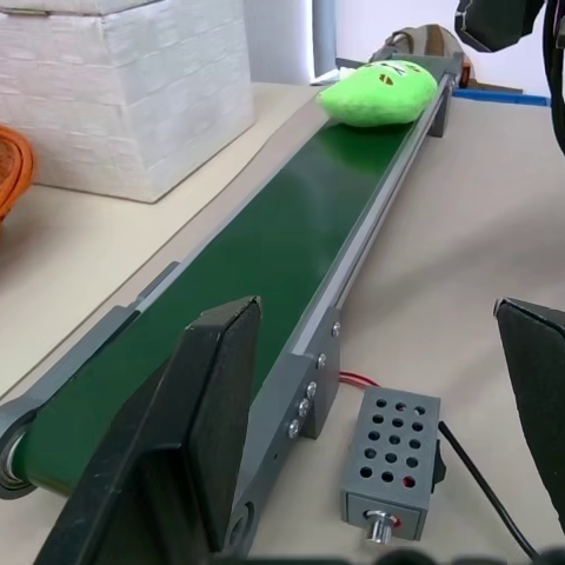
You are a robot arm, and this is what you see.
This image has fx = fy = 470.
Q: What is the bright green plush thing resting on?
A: It is resting on the far end of the conveyor belt.
Q: Does the belt at 232,258 or the toy at 378,92 sit farther from the camera? Tell me briefly.
A: Farther: the toy
Q: How far is the belt at 232,258 to the toy at 378,92? In millimeters, please. Tell me briefly.
A: I'd say 225 mm.
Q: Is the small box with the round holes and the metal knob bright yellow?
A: No, that box is grey.
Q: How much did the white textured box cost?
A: Can't tell from the photo.
